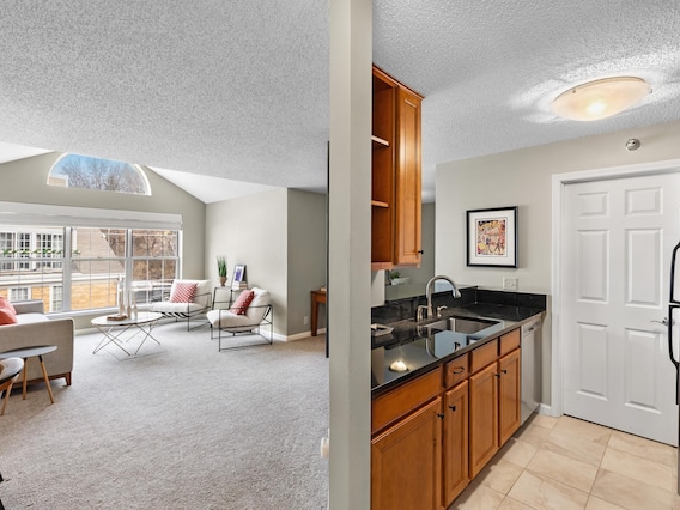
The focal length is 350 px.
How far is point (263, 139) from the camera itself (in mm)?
3106

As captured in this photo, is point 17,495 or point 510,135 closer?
point 17,495

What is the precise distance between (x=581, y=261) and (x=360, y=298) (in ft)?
8.23

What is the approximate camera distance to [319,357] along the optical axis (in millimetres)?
4551

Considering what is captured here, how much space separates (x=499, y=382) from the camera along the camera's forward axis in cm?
222

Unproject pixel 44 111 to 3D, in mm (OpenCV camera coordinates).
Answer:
(-2063, -1001, 2512)

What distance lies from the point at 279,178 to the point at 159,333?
3345 millimetres

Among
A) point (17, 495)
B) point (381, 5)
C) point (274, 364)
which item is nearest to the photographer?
point (381, 5)

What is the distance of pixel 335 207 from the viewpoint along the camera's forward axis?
4.23 ft

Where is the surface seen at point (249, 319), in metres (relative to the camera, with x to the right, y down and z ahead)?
(-1.32, 0.94, 5.19)

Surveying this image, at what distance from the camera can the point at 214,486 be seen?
6.81 feet

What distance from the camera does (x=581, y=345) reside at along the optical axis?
2887 millimetres

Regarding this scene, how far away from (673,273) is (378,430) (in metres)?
2.03

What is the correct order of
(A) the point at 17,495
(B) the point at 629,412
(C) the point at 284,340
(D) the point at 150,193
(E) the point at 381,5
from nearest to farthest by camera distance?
(E) the point at 381,5
(A) the point at 17,495
(B) the point at 629,412
(C) the point at 284,340
(D) the point at 150,193

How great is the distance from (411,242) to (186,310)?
497 centimetres

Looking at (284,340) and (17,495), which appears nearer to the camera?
(17,495)

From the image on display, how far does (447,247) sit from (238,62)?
2.58 metres

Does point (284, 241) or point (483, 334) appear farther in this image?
point (284, 241)

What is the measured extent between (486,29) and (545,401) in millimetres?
2896

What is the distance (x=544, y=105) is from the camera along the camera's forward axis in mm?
2241

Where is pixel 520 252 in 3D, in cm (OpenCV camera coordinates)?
(164, -3, 314)

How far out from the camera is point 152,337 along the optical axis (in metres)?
5.47

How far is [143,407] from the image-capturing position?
3130 millimetres
